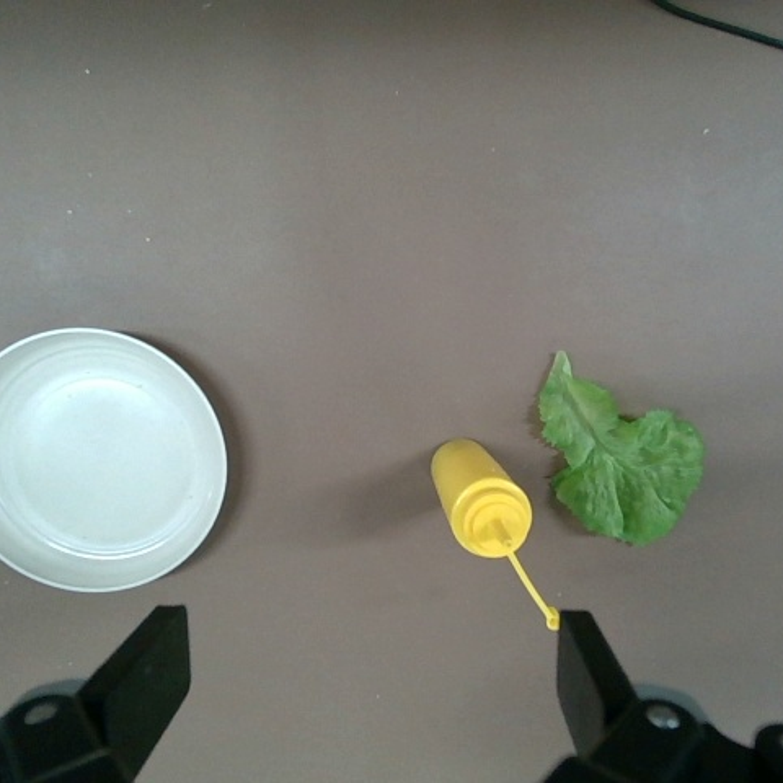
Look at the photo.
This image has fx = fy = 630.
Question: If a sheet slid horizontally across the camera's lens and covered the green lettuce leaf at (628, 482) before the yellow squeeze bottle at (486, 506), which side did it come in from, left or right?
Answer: Right

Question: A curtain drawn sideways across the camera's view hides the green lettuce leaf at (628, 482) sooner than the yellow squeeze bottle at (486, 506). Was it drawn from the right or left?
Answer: Right

